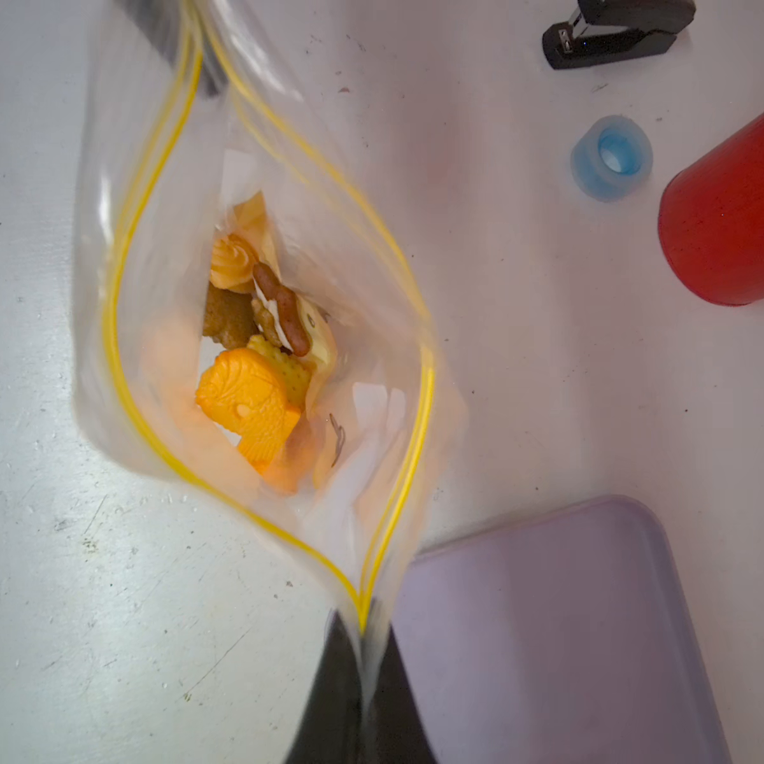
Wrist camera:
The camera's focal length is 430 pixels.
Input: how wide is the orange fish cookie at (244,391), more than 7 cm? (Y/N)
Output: N
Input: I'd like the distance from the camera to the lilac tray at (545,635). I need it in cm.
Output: 26.7 cm
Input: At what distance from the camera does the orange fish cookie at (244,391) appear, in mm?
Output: 188 mm
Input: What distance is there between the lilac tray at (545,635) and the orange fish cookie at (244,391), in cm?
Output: 23.3 cm
